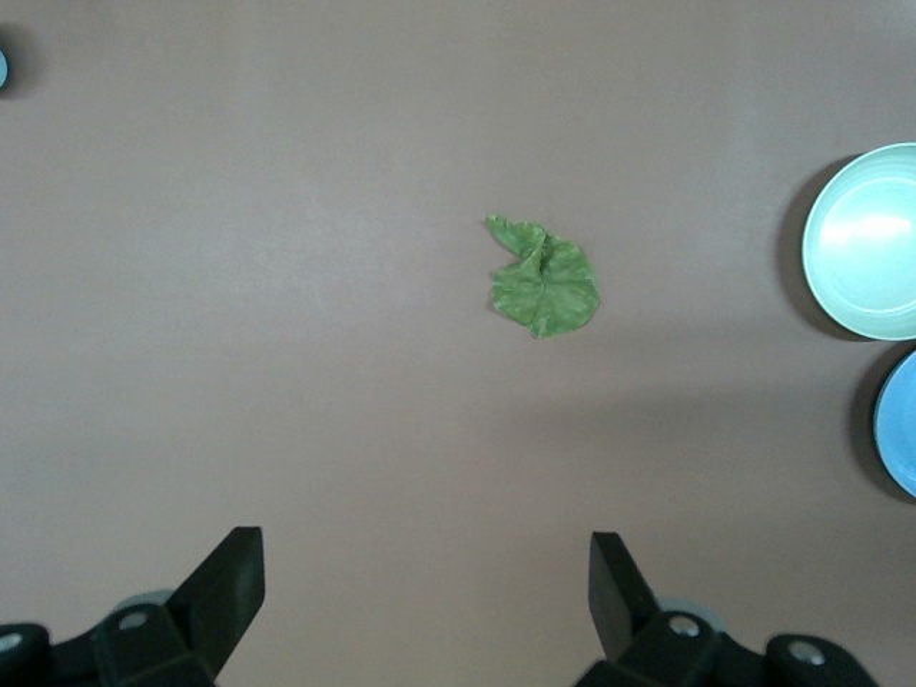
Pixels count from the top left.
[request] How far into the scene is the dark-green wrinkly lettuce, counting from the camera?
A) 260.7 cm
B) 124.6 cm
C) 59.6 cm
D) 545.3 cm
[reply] C
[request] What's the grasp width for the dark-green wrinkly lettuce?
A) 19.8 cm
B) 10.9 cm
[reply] B
